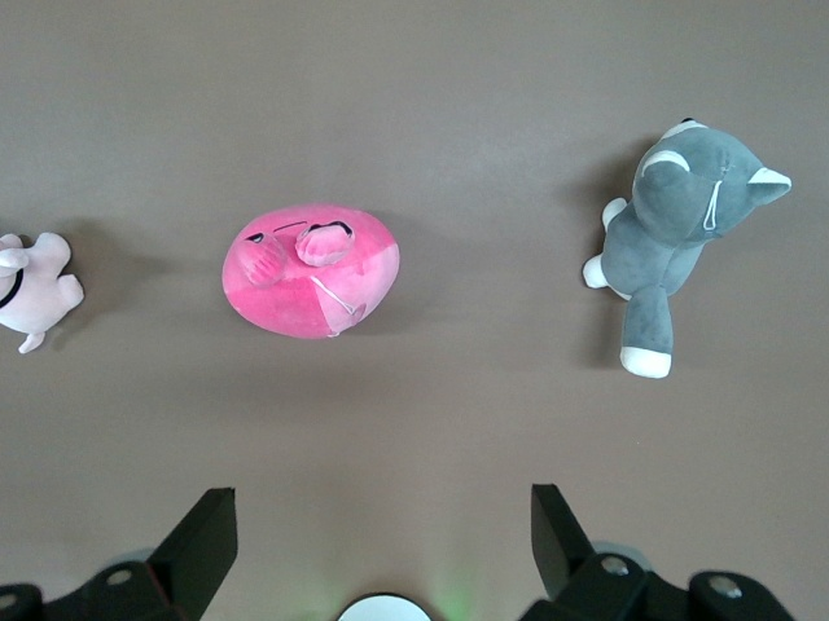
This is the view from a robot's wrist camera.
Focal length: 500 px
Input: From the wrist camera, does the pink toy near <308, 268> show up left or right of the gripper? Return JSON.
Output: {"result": "left"}
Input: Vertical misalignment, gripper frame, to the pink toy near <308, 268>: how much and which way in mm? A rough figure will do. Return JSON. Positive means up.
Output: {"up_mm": 65}
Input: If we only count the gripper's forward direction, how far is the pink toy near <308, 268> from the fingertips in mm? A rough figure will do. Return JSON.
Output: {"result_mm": 321}
